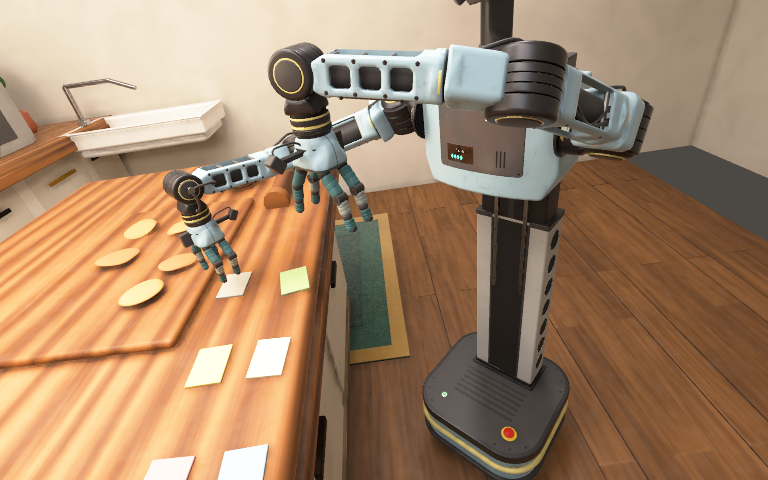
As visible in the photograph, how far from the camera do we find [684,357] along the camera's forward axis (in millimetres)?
1635

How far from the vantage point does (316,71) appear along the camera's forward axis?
497mm

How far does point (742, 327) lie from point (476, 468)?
1.42 m

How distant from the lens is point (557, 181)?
77.8 cm

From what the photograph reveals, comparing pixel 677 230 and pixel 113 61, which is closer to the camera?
pixel 677 230

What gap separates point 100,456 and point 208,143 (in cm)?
288.9

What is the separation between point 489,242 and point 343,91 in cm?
76.2

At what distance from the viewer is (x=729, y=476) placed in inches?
49.18

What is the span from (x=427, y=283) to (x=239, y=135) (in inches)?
78.04

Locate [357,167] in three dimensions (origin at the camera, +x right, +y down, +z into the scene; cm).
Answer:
(-22.9, -62.7, 329.6)

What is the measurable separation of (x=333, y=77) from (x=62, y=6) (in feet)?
10.57

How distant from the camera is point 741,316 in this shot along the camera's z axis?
5.826 feet

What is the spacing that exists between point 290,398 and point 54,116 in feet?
11.38

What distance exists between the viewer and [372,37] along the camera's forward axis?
2.77 m

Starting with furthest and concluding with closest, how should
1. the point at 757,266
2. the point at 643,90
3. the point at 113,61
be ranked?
1. the point at 643,90
2. the point at 113,61
3. the point at 757,266

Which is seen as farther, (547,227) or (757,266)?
(757,266)

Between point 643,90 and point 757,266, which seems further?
point 643,90

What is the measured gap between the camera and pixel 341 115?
3.05m

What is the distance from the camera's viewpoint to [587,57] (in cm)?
294.6

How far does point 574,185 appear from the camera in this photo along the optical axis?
9.990ft

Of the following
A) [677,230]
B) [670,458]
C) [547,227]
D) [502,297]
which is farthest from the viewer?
[677,230]

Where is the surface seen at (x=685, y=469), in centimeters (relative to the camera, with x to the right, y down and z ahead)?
(101.4, 77.2, 128.2)

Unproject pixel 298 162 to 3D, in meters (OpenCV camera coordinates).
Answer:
(-0.131, -0.119, 0.586)
